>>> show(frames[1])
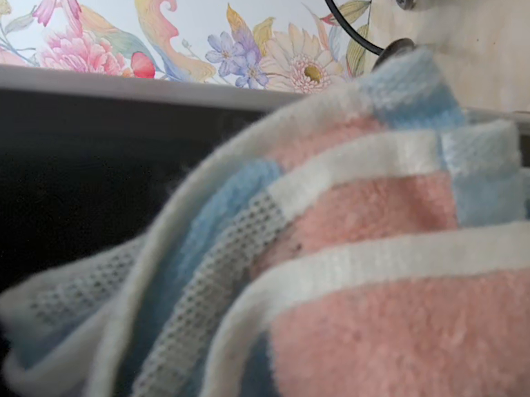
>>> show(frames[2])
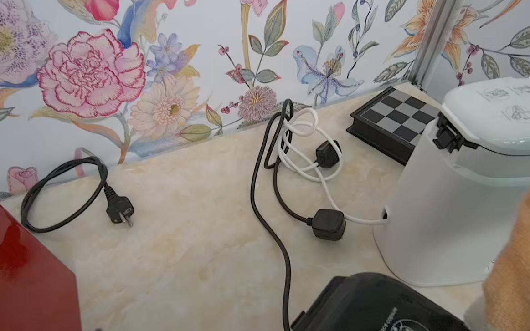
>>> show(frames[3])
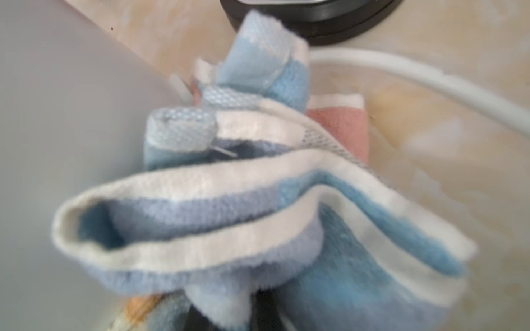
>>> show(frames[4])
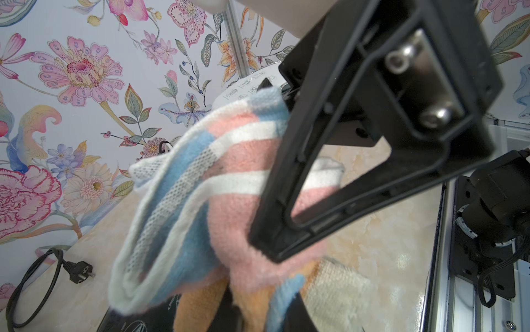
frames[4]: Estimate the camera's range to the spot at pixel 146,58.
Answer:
20.7 inches
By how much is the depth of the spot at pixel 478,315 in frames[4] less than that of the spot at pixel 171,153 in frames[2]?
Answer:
12.6 inches
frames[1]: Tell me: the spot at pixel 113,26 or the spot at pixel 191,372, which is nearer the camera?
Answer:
The spot at pixel 191,372
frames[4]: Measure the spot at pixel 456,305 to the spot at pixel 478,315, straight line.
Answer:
0.9 inches
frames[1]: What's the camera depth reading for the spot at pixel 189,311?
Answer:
3.1 inches
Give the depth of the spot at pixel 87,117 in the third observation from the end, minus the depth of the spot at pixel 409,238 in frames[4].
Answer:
6.5 inches
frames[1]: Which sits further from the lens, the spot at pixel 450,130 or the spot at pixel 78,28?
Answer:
The spot at pixel 78,28
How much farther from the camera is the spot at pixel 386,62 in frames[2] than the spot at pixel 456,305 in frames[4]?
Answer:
19.7 inches
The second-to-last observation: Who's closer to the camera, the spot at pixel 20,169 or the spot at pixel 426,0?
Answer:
The spot at pixel 20,169
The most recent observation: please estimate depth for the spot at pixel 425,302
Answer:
11.4 inches
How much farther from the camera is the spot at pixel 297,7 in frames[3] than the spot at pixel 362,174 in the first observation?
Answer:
2.1 inches
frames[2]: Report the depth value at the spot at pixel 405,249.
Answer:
15.8 inches
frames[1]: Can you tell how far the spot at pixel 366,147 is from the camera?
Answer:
2.9 inches
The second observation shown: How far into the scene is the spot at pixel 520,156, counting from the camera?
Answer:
11.0 inches
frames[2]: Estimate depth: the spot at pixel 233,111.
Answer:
25.4 inches
